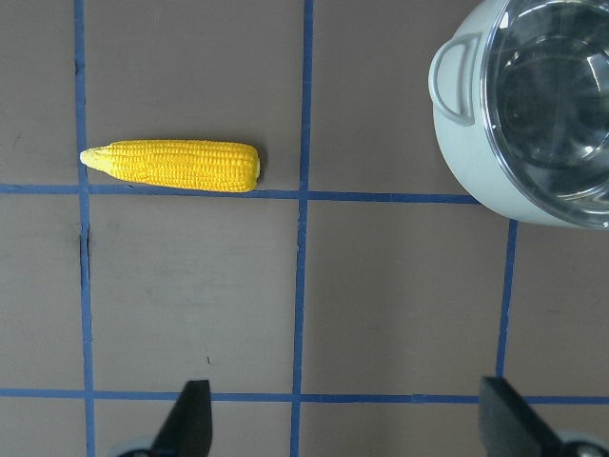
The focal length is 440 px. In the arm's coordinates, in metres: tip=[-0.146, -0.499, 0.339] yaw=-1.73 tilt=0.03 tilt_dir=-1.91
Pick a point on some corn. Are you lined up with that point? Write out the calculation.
Corn: pixel (185, 164)
Spot straight below the gripper: (310, 248)
Offset right in the picture ≈ -0.125 m
Offset up in the picture ≈ 0.093 m
Picture right, in the arm's axes = (cos(yaw), sin(yaw)) = (cos(-1.73), sin(-1.73)) = (-0.159, -0.987)
Picture up, in the arm's axes = (-sin(yaw), cos(yaw)) = (0.987, -0.159)
Move = offset right × picture right + offset up × picture up = -0.125 × (-0.159, -0.987) + 0.093 × (0.987, -0.159) = (0.112, 0.109) m
Target = tip + move = (-0.146, -0.499) + (0.112, 0.109) = (-0.034, -0.390) m
Length of the move = √(0.112² + 0.109²) = 0.156 m
Lined up (within 0.02 m)? 0.156 ≥ 0.02, so no
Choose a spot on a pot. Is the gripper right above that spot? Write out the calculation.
Pot: pixel (519, 80)
Spot straight below the gripper: (310, 248)
Offset right in the picture ≈ 0.211 m
Offset up in the picture ≈ 0.175 m
Picture right, in the arm's axes = (cos(yaw), sin(yaw)) = (cos(-1.73), sin(-1.73)) = (-0.159, -0.987)
Picture up, in the arm's axes = (-sin(yaw), cos(yaw)) = (0.987, -0.159)
Move = offset right × picture right + offset up × picture up = 0.211 × (-0.159, -0.987) + 0.175 × (0.987, -0.159) = (0.139, -0.236) m
Target = tip + move = (-0.146, -0.499) + (0.139, -0.236) = (-0.007, -0.735) m
Length of the move = √(0.139² + (-0.236)²) = 0.274 m
Lined up (within 0.02 m)? 0.274 ≥ 0.02, so no
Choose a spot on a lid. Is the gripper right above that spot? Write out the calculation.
Lid: pixel (546, 59)
Spot straight below the gripper: (310, 248)
Offset right in the picture ≈ 0.238 m
Offset up in the picture ≈ 0.195 m
Picture right, in the arm's axes = (cos(yaw), sin(yaw)) = (cos(-1.73), sin(-1.73)) = (-0.159, -0.987)
Picture up, in the arm's axes = (-sin(yaw), cos(yaw)) = (0.987, -0.159)
Move = offset right × picture right + offset up × picture up = 0.238 × (-0.159, -0.987) + 0.195 × (0.987, -0.159) = (0.155, -0.266) m
Target = tip + move = (-0.146, -0.499) + (0.155, -0.266) = (0.009, -0.765) m
Length of the move = √(0.155² + (-0.266)²) = 0.308 m
Lined up (within 0.02 m)? 0.308 ≥ 0.02, so no
